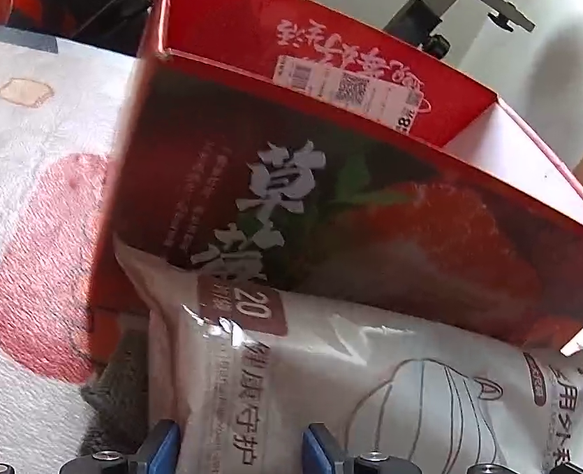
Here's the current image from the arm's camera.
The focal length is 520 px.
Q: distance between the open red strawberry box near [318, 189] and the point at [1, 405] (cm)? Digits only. 15
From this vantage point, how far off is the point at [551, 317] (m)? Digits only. 0.29
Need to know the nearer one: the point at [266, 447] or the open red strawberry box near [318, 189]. point at [266, 447]
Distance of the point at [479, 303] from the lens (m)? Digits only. 0.27
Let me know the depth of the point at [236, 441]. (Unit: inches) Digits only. 5
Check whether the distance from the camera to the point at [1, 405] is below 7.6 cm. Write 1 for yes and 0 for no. 0
